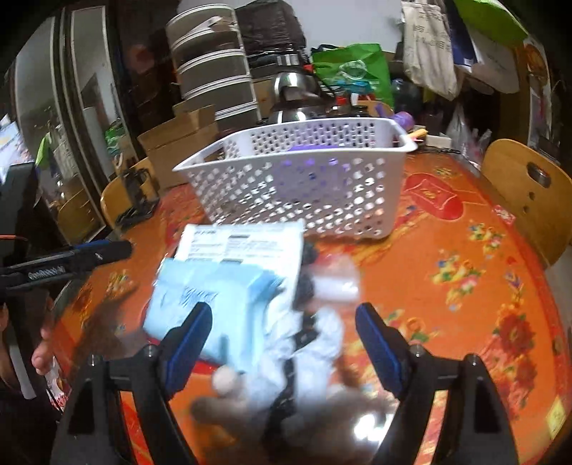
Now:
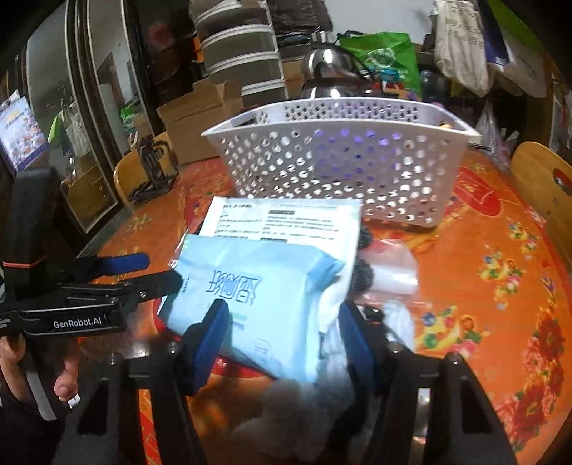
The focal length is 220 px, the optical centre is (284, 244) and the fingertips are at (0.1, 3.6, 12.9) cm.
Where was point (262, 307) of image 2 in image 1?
[219, 314]
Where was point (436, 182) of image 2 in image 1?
[378, 198]
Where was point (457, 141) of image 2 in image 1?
[393, 158]
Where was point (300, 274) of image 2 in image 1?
[243, 289]
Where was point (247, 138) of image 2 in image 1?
[211, 172]
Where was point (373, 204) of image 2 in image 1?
[322, 222]
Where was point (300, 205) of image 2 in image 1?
[254, 230]
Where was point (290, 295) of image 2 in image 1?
[237, 305]
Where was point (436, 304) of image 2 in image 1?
[382, 309]
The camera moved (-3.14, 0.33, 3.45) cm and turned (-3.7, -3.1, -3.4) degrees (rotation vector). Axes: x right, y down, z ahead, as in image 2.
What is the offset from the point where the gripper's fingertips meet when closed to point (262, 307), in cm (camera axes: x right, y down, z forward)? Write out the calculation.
Match in image 1: (219, 314)
Lens distortion: too large to triangulate
Depth by eye: about 12.4 cm
Right of the camera = (x - centre x) * depth / focal length = (262 - 284) * 12.4 / 220 = -1.2 cm
Down from the camera = (y - centre y) * depth / focal length = (307 - 244) * 12.4 / 220 = 3.6 cm
From the fingertips = (right, down, depth) - fingertips = (-1.2, 3.6, 12.4) - (0.1, 3.6, 12.9) = (-1.3, 0.0, -0.5) cm
Between the fingers? yes
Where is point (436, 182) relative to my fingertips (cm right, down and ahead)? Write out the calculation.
Match in image 1: (378, 198)
Lens distortion: too large to triangulate
Depth by eye: about 16.1 cm
Right of the camera: about 13.9 cm
Down from the camera: about -5.8 cm
From the fingertips = (right, down, depth) - fingertips = (13.9, -5.8, 16.1) - (0.1, 3.6, 12.9) = (13.8, -9.4, 3.2) cm
Between the fingers? no
